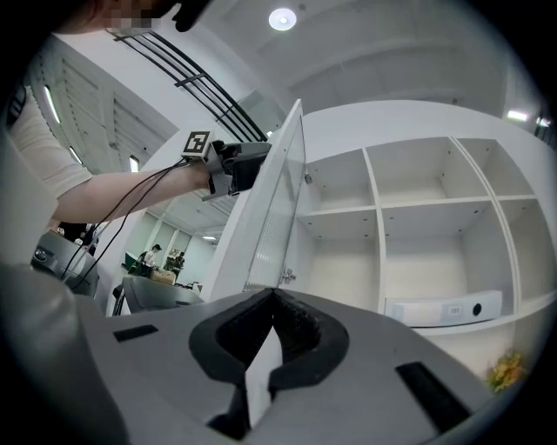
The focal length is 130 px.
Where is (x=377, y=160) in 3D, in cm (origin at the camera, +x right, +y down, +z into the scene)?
(45.4, -28.7, 47.5)

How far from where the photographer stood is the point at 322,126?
1270mm

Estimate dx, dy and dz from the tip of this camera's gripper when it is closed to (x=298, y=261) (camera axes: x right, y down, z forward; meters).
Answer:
(0.085, 0.086, 0.363)

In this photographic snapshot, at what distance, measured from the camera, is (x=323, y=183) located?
27.28 inches

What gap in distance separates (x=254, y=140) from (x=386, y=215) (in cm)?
243.8

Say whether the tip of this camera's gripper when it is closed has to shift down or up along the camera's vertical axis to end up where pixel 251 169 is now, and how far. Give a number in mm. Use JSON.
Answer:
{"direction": "up", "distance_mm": 170}

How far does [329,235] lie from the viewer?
552 mm

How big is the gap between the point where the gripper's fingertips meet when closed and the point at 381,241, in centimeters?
31.6

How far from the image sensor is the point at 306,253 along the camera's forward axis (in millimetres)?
536

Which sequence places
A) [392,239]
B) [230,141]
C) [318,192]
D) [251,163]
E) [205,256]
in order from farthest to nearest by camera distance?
[205,256] → [230,141] → [318,192] → [392,239] → [251,163]

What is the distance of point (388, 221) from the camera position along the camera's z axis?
0.349 m

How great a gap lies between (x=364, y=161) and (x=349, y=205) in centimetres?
23.0

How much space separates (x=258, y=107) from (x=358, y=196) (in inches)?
144.76

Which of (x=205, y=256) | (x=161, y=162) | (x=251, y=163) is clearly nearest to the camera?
(x=251, y=163)

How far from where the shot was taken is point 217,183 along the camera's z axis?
242 mm

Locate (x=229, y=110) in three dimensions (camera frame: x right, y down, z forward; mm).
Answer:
(-790, -1886, 1721)

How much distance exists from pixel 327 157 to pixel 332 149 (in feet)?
1.763

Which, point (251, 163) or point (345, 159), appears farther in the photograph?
point (345, 159)

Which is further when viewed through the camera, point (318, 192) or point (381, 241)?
point (318, 192)

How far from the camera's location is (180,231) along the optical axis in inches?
203.11

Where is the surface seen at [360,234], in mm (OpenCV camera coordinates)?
(334, 42, 469)

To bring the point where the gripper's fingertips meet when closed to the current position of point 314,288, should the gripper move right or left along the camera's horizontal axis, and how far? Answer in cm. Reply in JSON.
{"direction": "right", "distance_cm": 17.3}

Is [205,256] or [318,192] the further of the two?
[205,256]

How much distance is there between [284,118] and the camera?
285.4 centimetres

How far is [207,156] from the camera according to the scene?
0.719 feet

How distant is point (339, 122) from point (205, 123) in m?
1.513

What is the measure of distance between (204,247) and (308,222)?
6.091 m
